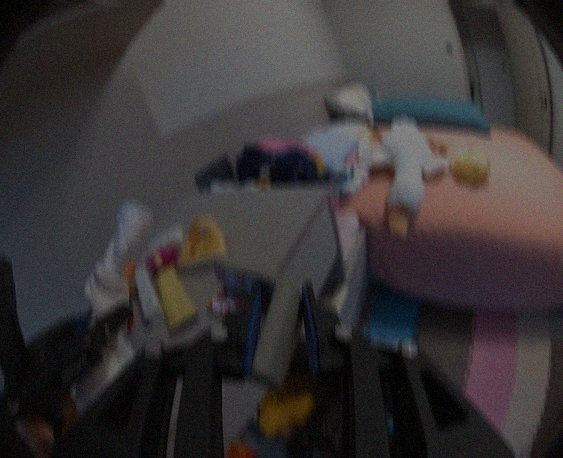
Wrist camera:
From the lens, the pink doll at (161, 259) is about 36.1 centimetres away.
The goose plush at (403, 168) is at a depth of 78.4 centimetres.
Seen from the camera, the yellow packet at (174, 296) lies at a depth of 29.2 centimetres.
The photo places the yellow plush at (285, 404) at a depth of 62.8 centimetres.
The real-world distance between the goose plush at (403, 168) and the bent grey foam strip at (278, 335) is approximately 91.2 centimetres.
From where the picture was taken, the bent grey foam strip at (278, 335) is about 9.0 centimetres away.
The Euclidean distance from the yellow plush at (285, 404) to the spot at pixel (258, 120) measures 122.7 centimetres.
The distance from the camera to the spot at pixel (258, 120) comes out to 96.0 centimetres.
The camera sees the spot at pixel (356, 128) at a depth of 138.6 centimetres.
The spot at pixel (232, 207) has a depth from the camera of 49.4 centimetres.
